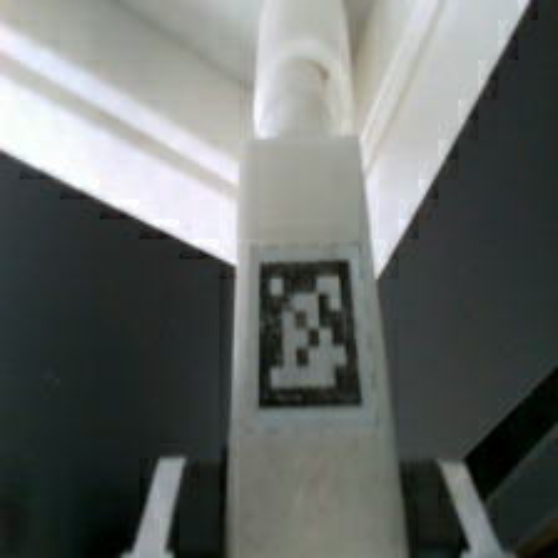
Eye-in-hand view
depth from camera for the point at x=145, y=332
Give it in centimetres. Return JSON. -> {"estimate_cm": 23.1}
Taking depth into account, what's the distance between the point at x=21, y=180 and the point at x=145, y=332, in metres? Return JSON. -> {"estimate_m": 0.077}
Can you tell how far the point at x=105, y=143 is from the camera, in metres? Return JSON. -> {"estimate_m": 0.133}
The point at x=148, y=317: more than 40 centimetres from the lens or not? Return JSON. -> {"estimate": false}
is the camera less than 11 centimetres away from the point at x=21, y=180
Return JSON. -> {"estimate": false}
